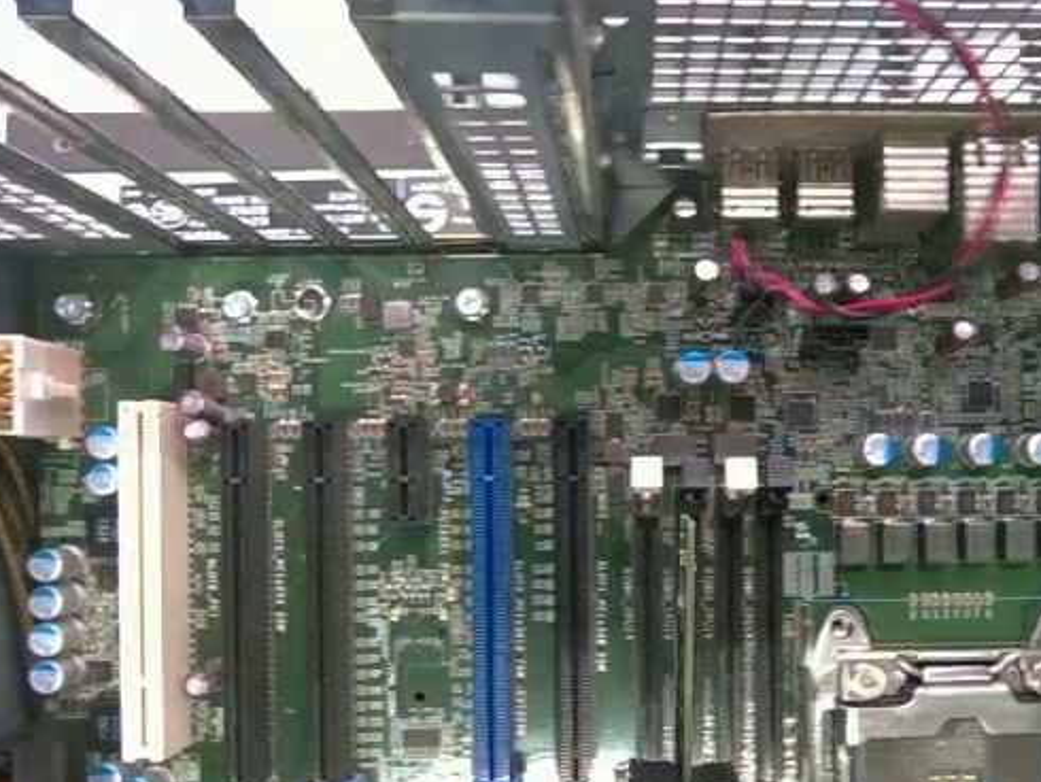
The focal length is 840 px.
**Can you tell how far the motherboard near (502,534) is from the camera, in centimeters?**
20.5 centimeters

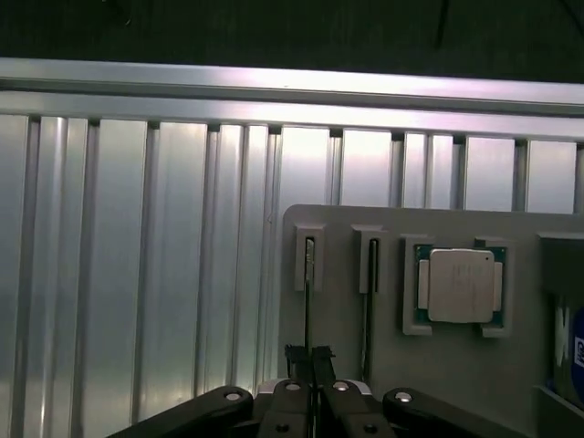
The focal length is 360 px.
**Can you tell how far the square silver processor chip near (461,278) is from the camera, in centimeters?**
20.8 centimeters

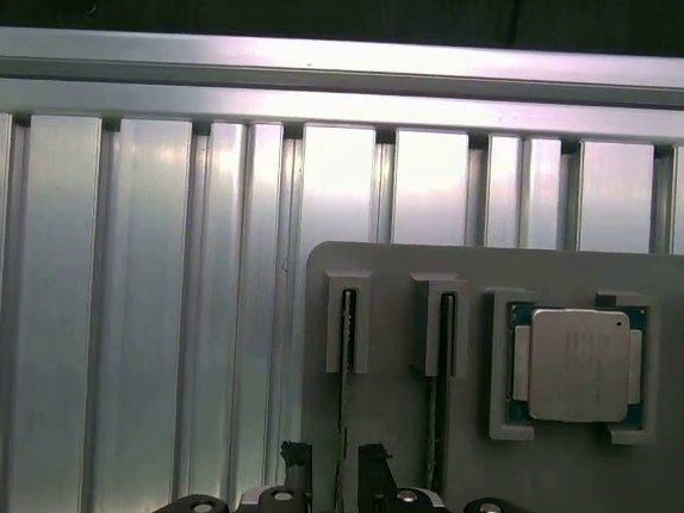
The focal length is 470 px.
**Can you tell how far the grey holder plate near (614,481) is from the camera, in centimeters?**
19.0 centimeters

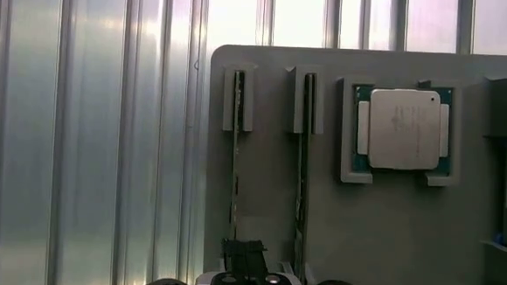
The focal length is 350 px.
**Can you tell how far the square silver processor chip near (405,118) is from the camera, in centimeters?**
18.2 centimeters

